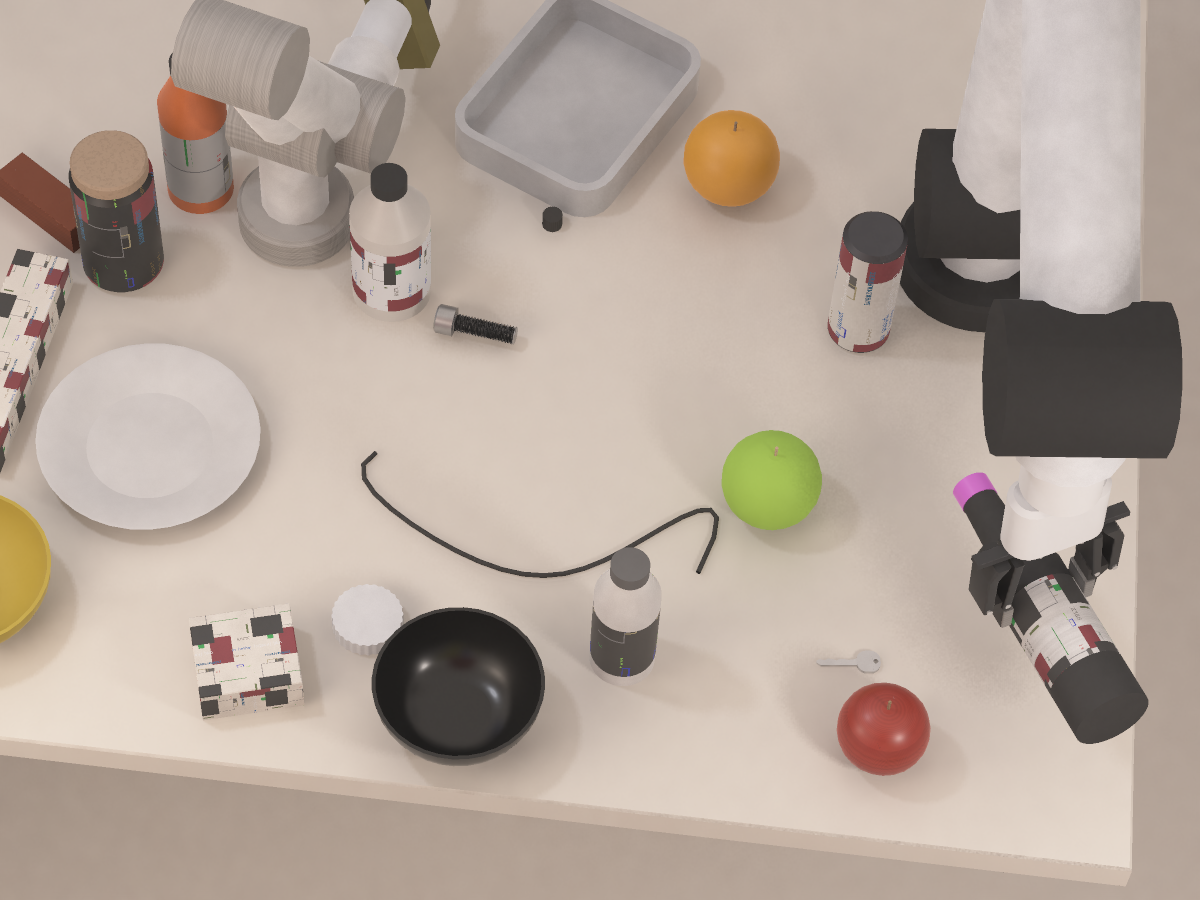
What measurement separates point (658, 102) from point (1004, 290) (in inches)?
14.33

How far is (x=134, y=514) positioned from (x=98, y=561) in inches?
1.86

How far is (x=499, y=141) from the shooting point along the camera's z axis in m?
2.766

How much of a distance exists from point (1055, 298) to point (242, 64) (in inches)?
25.75

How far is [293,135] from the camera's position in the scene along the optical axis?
254.9 centimetres

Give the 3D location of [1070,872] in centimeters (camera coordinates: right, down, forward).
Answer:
(36.0, 32.4, 242.1)

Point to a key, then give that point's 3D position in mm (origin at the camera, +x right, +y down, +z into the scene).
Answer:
[861,662], at (206, 168, 2494)

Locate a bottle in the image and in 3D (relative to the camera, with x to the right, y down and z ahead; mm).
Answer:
(625,619), at (19, 128, 2393)

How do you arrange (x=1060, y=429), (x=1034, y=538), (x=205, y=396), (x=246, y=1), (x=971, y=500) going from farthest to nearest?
1. (x=246, y=1)
2. (x=205, y=396)
3. (x=971, y=500)
4. (x=1034, y=538)
5. (x=1060, y=429)

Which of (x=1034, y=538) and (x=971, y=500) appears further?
(x=971, y=500)

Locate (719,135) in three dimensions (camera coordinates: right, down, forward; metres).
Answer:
(0.102, -0.267, 2.688)

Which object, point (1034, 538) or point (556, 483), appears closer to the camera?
point (1034, 538)

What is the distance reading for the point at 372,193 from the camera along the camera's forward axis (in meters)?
2.555

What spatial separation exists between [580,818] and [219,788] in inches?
37.08

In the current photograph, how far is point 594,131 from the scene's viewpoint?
277.7cm

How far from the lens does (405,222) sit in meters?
2.566

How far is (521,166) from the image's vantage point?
2.714 m

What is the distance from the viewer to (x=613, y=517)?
2562 mm

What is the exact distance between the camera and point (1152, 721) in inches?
133.12
